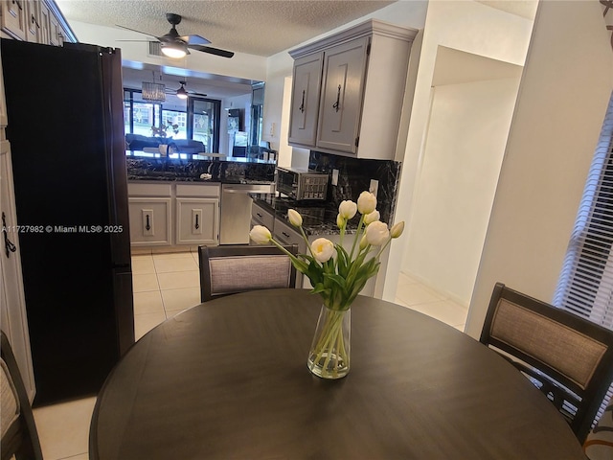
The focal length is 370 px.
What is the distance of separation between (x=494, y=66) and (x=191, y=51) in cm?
375

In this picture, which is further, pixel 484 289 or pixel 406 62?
pixel 406 62

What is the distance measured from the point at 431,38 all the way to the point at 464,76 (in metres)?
1.03

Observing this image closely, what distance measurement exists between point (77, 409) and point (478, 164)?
3.54m

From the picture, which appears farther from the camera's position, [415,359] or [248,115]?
[248,115]

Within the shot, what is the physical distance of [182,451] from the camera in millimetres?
782

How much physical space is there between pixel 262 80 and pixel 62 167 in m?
4.14

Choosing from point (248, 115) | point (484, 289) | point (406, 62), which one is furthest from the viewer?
point (248, 115)

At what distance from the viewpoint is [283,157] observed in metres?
4.96

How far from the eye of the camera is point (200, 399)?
94 centimetres

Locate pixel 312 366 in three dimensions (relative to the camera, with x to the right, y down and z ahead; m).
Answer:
(0.02, 0.40, 1.08)

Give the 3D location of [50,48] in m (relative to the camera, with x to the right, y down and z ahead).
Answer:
(-1.14, -0.80, 1.63)

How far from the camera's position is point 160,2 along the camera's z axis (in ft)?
10.7

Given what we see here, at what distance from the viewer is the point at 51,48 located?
1.63 metres

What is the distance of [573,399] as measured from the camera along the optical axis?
1.23 m

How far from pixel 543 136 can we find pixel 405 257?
275 centimetres

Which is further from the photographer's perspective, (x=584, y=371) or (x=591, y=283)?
(x=591, y=283)

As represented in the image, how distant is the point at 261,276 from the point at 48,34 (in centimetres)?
248

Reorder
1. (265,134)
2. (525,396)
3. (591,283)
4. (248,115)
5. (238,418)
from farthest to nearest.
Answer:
(248,115) > (265,134) > (591,283) > (525,396) > (238,418)

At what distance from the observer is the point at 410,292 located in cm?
380

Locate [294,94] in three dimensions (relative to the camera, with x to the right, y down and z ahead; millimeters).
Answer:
(-111, -1252, 3396)

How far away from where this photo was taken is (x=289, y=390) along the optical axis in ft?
3.26

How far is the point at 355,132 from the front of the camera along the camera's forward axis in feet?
8.45
